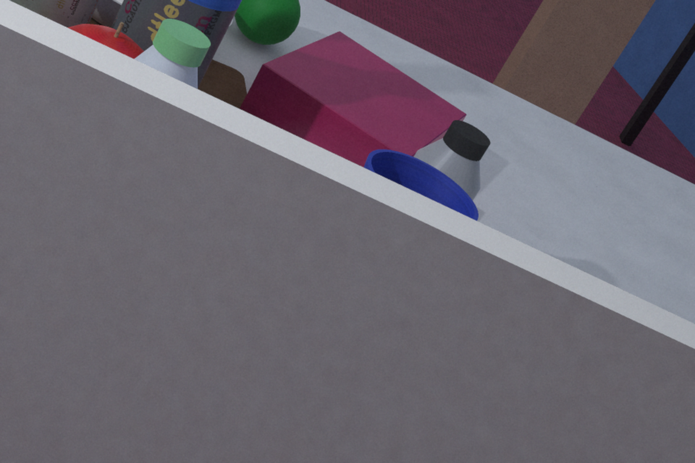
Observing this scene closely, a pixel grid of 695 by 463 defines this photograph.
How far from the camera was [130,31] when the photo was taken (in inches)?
35.94

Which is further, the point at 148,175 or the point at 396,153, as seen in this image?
the point at 396,153

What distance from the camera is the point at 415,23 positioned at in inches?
155.05

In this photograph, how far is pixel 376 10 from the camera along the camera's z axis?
3857 mm

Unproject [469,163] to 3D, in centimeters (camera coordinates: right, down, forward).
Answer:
(8.3, -4.6, 94.6)

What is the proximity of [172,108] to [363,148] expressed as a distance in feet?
1.980

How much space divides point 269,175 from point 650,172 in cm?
105.9

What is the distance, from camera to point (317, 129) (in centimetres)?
103.8

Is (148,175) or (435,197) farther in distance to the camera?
(435,197)

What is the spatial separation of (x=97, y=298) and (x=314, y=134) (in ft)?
1.930

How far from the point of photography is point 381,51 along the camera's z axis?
134.4 centimetres

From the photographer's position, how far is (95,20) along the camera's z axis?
1067 millimetres

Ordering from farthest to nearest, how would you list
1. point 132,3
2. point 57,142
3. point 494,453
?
point 132,3 > point 494,453 > point 57,142

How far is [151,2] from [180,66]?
133 millimetres

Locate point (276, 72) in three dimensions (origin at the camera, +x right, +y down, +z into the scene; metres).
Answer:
(-0.053, -0.118, 1.037)

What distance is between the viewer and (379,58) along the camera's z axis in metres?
1.177

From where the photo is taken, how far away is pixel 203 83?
1067 mm

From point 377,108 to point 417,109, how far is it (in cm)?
5.4

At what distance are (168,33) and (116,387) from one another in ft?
1.115

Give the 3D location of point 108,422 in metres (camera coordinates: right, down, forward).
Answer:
(-0.083, 0.067, 0.486)

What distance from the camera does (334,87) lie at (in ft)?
3.508

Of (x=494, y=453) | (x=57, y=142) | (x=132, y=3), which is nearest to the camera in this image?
(x=57, y=142)
